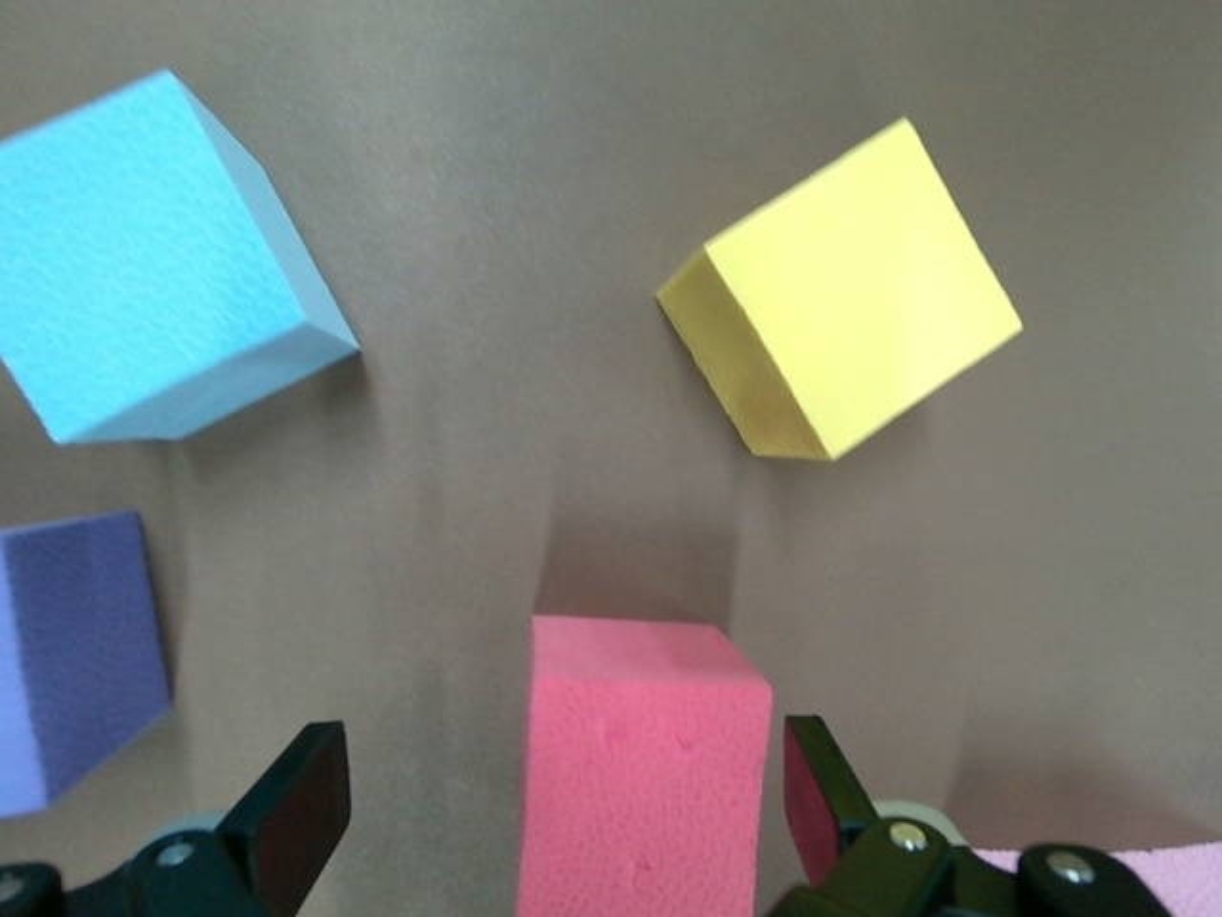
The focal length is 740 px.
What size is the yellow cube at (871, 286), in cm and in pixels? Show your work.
Actual span ≈ 8.1 cm
Edges: (713, 387), (967, 226)
Span in pixels = sqrt((967 - 713)^2 + (387 - 226)^2) = 301 px
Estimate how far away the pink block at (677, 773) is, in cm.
18.3
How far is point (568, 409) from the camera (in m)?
0.231
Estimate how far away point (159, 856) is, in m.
0.101
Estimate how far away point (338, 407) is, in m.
0.222
